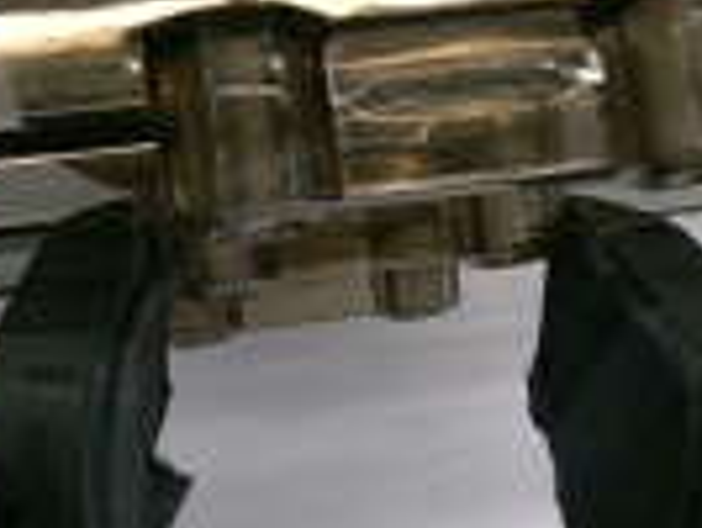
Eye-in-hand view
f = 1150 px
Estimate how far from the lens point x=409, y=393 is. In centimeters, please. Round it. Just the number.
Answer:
15
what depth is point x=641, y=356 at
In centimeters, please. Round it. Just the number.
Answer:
9
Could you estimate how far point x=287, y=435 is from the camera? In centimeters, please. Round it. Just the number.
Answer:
15
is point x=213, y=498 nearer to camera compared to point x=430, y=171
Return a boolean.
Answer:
false
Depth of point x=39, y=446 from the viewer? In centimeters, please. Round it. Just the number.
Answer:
7
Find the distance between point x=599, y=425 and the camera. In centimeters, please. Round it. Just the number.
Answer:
9
